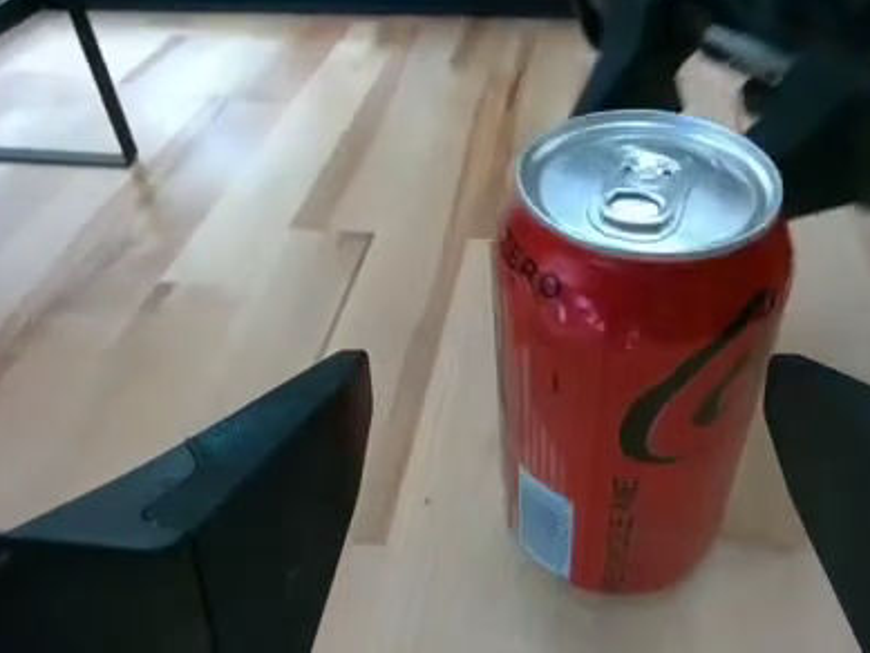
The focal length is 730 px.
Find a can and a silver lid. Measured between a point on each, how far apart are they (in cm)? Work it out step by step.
Can: at (642, 251), depth ≈ 12.9 cm
Silver lid: at (642, 182), depth ≈ 14.3 cm
Offset in the image plane ≈ 1.4 cm
Depth offset = 14.3 − 12.9 = 1.4 cm
Total distance = √(offset in the image plane² + depth offset²) = √(1.4² + 1.4²) = 2.0 cm
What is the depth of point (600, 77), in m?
0.25
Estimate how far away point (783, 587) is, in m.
0.20
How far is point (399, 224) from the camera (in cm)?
34.8
